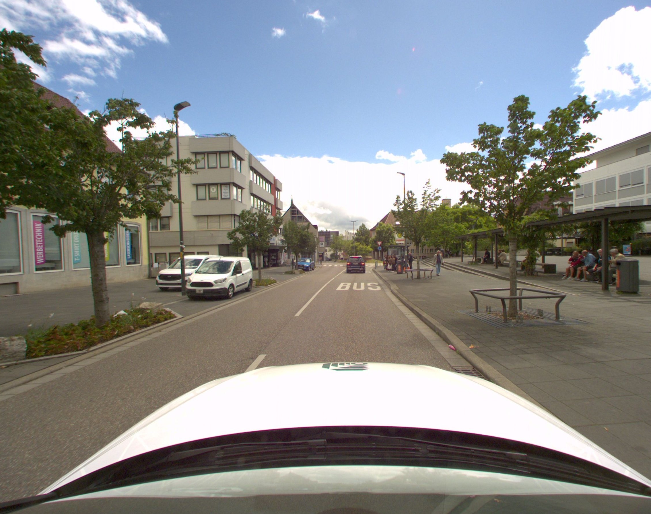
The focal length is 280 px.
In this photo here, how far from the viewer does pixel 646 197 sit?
28748 millimetres

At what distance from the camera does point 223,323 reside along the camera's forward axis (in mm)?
7088

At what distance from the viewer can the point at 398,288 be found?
509 inches

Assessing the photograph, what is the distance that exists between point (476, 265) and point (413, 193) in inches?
409

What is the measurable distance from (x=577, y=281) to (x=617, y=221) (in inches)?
134

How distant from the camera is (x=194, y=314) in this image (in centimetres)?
830

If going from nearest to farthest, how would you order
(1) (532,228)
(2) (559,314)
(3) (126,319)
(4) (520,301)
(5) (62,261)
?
(2) (559,314) → (4) (520,301) → (3) (126,319) → (1) (532,228) → (5) (62,261)

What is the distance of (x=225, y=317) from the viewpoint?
771 centimetres

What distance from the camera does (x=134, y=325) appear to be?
21.5ft

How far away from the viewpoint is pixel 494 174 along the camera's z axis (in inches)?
226

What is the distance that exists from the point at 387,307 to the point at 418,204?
11.6 metres

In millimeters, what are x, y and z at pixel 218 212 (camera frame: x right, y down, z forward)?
(-12171, -5021, 32796)

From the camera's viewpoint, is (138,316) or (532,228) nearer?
(138,316)

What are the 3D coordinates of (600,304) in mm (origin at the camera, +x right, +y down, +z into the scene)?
(6967, 1177, 6626)

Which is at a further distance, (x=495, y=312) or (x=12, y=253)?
(x=12, y=253)

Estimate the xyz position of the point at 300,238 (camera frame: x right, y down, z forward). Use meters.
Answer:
(-2.54, -1.94, 29.88)

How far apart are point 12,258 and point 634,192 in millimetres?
52678

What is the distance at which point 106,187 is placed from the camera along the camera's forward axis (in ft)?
22.8

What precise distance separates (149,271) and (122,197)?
1689cm

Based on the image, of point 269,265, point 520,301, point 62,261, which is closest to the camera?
point 520,301

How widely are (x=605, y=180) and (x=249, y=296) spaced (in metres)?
45.6

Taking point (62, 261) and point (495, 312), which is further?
point (62, 261)

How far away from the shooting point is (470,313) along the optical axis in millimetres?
6496
